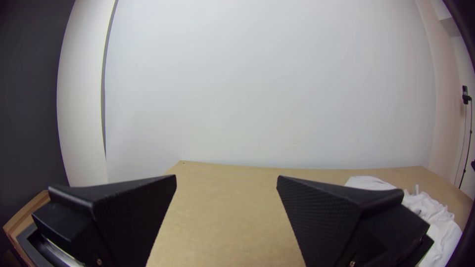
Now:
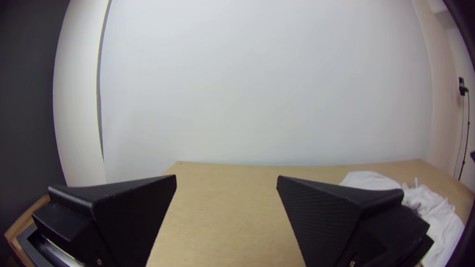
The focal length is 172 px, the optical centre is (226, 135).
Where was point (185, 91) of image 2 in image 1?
[189, 92]
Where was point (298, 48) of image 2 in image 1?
[302, 51]
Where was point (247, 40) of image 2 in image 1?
[252, 42]
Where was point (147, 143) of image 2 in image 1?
[150, 143]
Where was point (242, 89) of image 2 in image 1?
[246, 91]
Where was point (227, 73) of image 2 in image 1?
[232, 75]
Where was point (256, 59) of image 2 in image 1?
[260, 62]
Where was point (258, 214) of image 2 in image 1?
[259, 215]
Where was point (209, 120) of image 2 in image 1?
[212, 121]
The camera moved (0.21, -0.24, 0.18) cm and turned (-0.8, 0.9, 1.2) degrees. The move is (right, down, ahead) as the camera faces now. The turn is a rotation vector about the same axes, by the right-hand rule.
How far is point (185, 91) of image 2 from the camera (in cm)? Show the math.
Match in image 1: (189, 92)
Lens distortion: small
Corrected for the turn = (189, 92) rotated by (0.8, -0.9, -1.2) degrees = (185, 90)
Disparity in y = 90 − 91 = -1 px, too small to triangulate
Estimated depth ≈ 55.4 cm
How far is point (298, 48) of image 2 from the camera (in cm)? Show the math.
Match in image 1: (302, 51)
Lens distortion: too large to triangulate
Estimated depth ≈ 49.2 cm
